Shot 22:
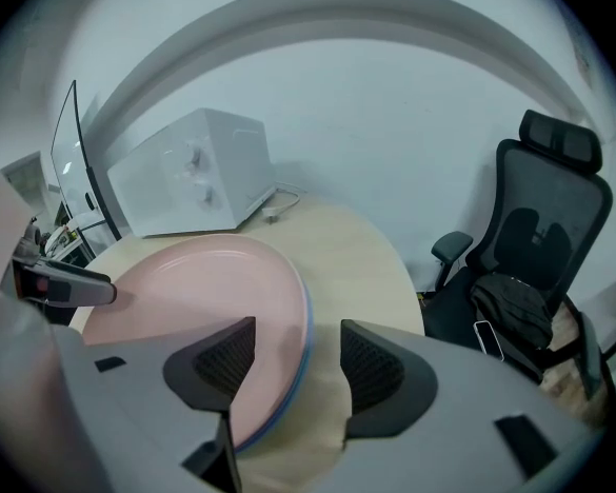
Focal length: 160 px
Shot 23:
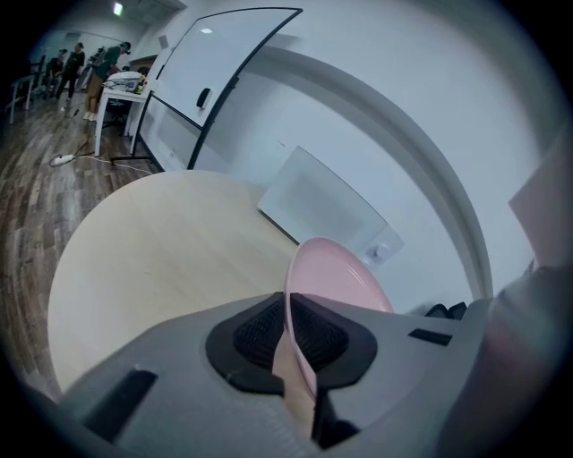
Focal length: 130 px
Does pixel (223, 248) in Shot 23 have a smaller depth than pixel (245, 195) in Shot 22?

Yes

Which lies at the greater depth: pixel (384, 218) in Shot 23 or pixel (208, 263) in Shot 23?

Pixel (384, 218) in Shot 23

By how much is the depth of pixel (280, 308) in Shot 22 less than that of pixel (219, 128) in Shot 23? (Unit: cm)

71.5 centimeters

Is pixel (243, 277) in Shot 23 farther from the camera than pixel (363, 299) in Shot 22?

Yes

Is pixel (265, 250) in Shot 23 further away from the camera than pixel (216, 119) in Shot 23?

No

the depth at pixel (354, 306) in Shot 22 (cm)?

16.6 centimeters

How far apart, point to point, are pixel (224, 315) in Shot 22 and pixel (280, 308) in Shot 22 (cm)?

5.5 centimeters

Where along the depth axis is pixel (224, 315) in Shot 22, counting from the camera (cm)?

12.8 centimeters

